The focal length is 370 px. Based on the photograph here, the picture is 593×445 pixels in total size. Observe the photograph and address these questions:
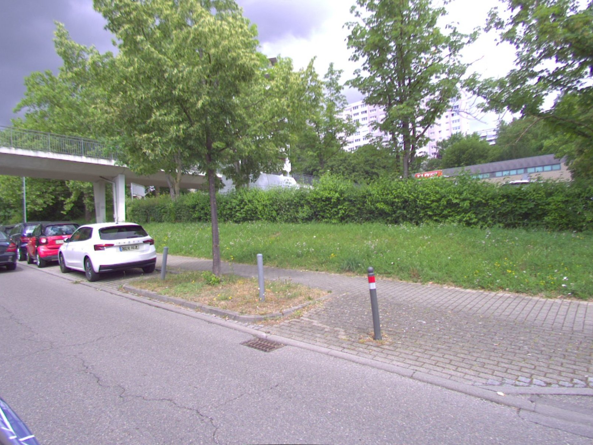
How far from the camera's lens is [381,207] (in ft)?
39.7

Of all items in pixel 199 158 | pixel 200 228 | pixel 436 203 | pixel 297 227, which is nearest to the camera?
pixel 199 158

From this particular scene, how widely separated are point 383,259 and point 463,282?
6.88ft

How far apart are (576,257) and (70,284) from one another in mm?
11180

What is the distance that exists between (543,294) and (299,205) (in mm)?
9221

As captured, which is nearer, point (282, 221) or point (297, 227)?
point (297, 227)

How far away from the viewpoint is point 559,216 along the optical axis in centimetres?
926

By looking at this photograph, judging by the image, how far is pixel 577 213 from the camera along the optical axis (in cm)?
906

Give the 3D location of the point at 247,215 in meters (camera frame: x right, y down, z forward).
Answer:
(-2.14, -0.29, 16.10)

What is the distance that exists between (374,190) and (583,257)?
625 cm

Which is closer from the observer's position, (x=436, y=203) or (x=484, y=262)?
(x=484, y=262)

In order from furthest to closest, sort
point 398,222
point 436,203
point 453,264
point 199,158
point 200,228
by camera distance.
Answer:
point 200,228 → point 398,222 → point 436,203 → point 453,264 → point 199,158

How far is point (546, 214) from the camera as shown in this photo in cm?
951

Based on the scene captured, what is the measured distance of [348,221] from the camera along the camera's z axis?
1314cm

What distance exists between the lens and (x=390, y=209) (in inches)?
472

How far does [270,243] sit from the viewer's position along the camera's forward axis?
12.0 m

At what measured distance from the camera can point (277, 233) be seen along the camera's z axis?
13.4m

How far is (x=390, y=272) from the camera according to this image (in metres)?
8.26

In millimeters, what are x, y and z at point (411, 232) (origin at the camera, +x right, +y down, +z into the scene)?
(3244, 267, 10538)

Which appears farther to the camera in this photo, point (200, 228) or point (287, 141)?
point (200, 228)

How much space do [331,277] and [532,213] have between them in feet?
18.8

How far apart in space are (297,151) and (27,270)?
510 inches

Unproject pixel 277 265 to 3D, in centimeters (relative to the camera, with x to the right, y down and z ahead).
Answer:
(-52, 114, 1012)
